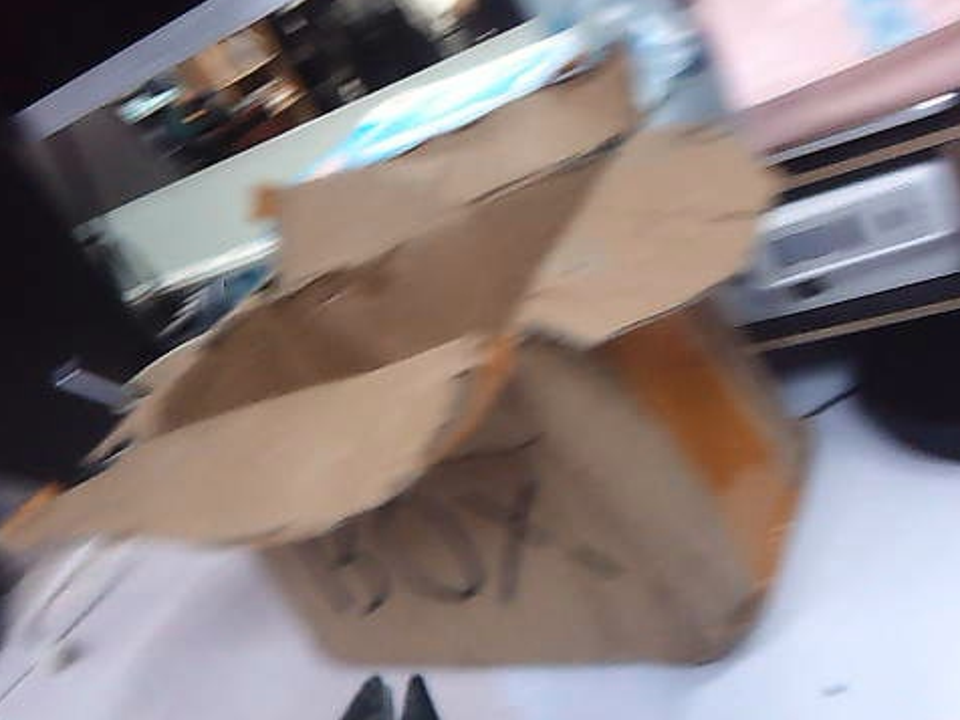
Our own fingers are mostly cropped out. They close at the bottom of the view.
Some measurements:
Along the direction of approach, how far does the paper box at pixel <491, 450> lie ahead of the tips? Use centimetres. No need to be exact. Roughly 16 cm.
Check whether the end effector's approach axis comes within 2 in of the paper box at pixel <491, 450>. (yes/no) no
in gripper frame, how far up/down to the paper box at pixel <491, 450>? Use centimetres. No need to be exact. Down: 10 cm.
